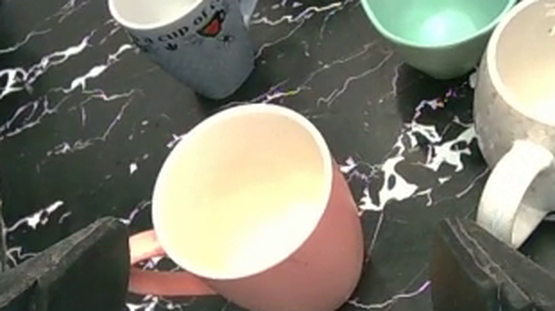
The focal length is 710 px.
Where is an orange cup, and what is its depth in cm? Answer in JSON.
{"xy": [255, 208], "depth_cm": 34.0}
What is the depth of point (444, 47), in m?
0.360
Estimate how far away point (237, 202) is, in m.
0.337
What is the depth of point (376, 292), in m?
0.368
